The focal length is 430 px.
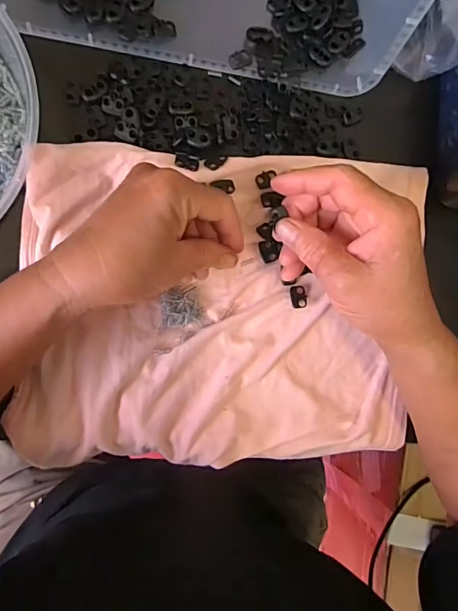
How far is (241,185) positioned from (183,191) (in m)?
0.111

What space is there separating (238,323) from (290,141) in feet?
0.498

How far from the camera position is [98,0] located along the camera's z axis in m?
0.319

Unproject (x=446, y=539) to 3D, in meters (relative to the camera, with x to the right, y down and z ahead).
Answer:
(0.169, 0.182, 0.334)

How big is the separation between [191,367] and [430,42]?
32.5cm

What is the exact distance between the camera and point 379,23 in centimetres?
32.9

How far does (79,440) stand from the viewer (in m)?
0.305

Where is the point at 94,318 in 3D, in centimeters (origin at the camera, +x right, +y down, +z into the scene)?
(-9.6, 0.9, 30.4)

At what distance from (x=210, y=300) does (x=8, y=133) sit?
0.185m

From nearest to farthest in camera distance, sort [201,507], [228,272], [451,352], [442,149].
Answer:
[451,352] → [228,272] → [442,149] → [201,507]

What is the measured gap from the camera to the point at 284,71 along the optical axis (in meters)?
0.343

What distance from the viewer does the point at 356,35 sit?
34.9 centimetres

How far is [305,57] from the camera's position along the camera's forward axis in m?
0.344

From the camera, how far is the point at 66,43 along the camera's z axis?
1.051 ft

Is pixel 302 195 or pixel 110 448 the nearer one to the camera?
pixel 302 195

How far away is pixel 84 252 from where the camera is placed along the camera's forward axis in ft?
0.739

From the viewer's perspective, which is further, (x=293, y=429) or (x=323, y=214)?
(x=293, y=429)

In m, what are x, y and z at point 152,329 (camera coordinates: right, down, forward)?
(-0.057, 0.018, 0.316)

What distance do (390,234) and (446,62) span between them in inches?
8.33

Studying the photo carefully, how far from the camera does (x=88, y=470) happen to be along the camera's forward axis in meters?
0.514

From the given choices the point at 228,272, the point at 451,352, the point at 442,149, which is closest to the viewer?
the point at 451,352

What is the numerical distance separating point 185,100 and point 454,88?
220 mm

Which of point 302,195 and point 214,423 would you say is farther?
point 214,423
